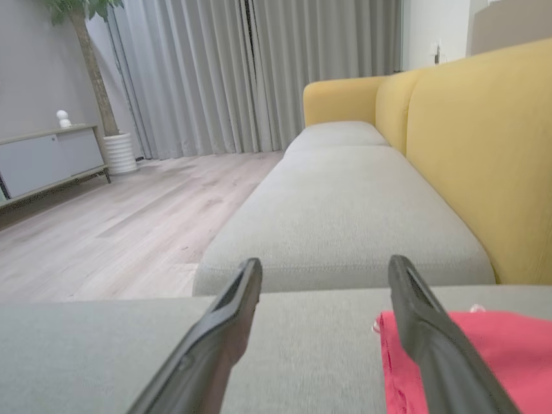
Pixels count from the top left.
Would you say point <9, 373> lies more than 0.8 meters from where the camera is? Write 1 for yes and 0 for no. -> 0
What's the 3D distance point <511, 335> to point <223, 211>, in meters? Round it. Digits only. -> 1.8
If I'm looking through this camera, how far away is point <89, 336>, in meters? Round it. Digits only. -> 0.4
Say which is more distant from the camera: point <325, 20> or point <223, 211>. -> point <325, 20>
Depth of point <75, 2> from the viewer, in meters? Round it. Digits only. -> 2.9
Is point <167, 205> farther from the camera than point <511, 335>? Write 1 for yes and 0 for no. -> 1
